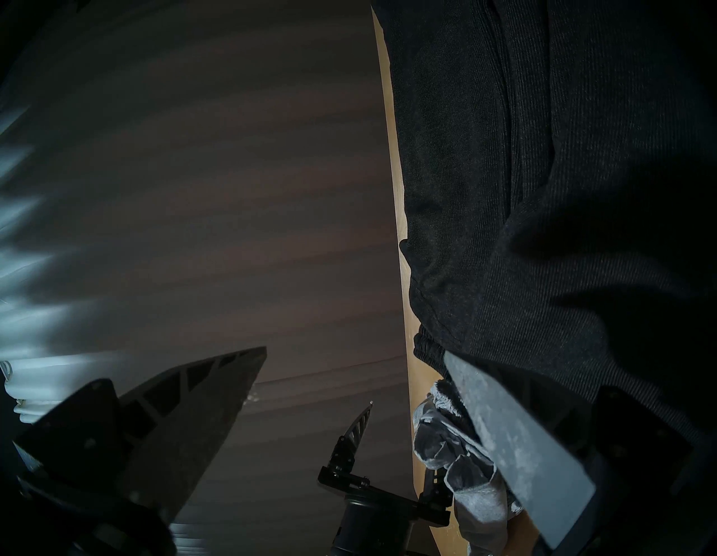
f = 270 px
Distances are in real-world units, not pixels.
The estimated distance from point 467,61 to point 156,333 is 119.1 centimeters.
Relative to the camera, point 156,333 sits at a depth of 94.6 centimeters.
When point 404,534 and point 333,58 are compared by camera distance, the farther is point 333,58.
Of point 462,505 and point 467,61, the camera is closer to point 467,61.
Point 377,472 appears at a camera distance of 130.4 centimeters.
